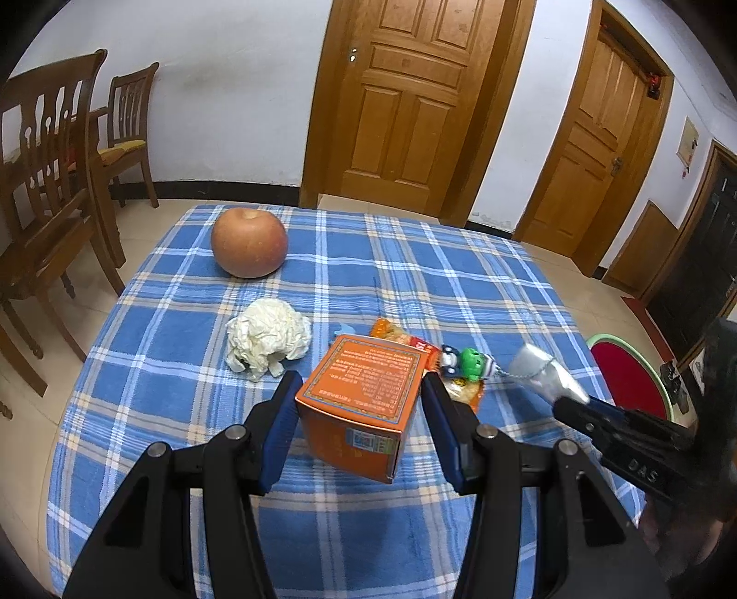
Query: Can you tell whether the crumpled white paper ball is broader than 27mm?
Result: yes
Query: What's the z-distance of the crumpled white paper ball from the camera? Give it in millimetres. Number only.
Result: 177
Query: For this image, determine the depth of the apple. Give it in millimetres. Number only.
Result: 230
